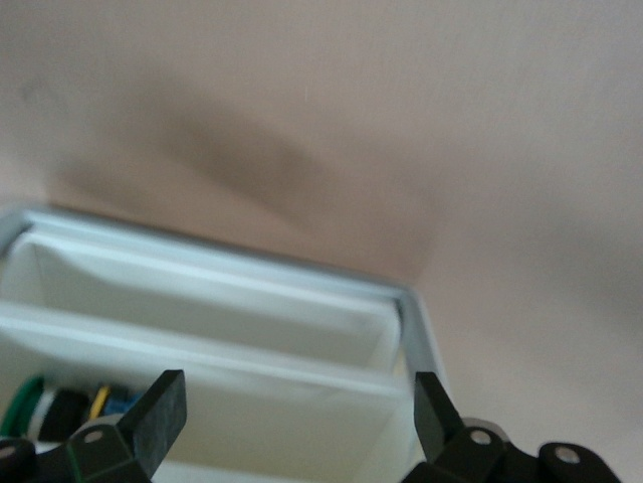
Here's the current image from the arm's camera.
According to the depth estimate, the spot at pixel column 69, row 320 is 0.20 m from the camera.
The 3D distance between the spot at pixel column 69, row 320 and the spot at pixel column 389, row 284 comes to 0.20 m.
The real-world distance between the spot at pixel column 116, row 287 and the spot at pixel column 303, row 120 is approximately 0.17 m.
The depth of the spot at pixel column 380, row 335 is 0.29 m.
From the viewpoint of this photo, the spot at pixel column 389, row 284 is 0.29 m away.
